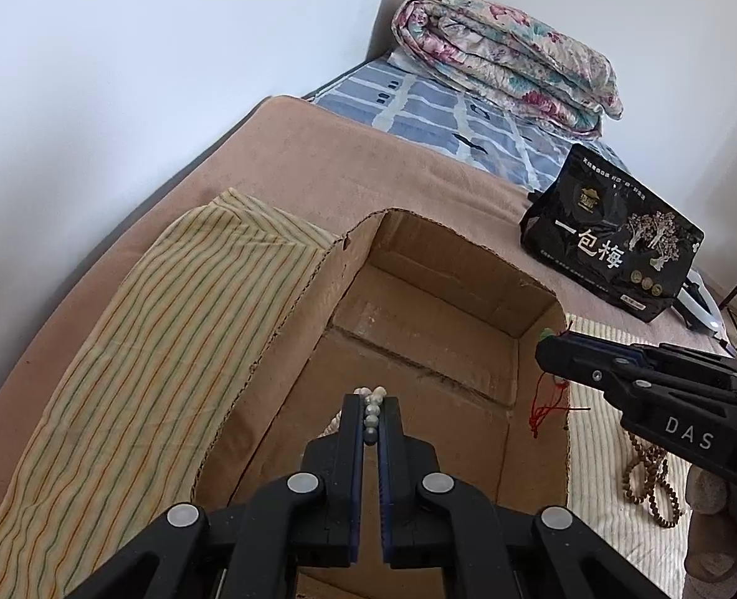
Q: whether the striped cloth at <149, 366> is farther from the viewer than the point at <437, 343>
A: No
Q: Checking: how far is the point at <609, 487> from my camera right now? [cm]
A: 24.7
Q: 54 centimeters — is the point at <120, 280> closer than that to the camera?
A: Yes
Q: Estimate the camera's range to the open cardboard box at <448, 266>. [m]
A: 0.308
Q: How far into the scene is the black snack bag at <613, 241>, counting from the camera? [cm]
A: 40.4
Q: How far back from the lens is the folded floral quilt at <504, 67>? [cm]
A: 92.7
